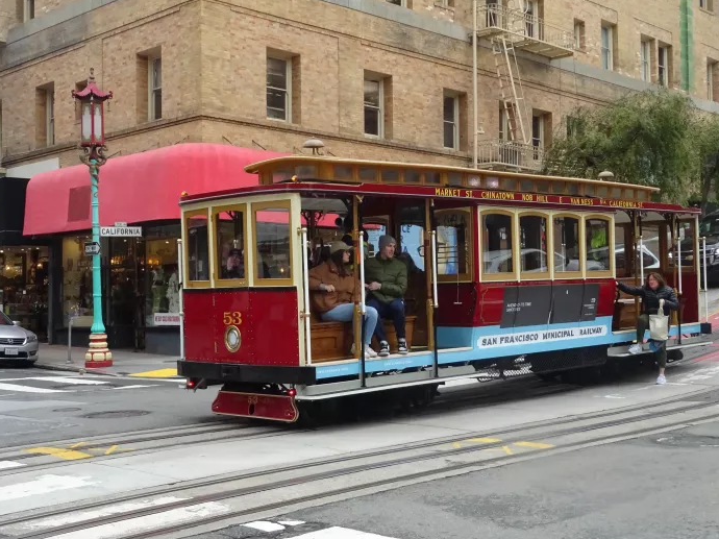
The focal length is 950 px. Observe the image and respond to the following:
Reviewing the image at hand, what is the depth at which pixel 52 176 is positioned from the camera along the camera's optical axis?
24.9 m

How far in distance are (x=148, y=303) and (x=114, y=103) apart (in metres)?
5.10

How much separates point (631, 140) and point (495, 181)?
15607mm

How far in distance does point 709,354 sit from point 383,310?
27.4ft

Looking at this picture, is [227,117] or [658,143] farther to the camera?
[658,143]

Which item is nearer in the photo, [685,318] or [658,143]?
[685,318]

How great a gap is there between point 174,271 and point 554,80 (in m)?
14.8

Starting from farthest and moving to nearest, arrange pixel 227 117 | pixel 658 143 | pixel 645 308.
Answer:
pixel 658 143
pixel 227 117
pixel 645 308

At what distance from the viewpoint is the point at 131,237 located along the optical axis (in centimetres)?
2322

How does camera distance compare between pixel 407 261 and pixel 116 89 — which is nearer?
pixel 407 261

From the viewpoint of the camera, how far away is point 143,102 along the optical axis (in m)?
23.4

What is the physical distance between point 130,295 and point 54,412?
37.7ft

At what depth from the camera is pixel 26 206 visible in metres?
25.8

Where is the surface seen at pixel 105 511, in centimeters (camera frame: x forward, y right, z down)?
(715, -189, 180)

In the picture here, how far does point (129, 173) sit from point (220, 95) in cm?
293

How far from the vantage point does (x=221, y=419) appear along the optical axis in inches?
475

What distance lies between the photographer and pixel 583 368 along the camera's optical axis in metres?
15.5

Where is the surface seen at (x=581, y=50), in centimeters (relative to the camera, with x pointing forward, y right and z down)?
(3232, 765, -752)

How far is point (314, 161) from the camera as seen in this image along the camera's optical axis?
35.5 ft

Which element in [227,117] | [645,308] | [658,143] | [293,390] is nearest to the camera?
[293,390]

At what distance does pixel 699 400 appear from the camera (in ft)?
41.8

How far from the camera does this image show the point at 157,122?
22392 millimetres

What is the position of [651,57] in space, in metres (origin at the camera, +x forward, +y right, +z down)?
(35.78, 11.15, -8.07)
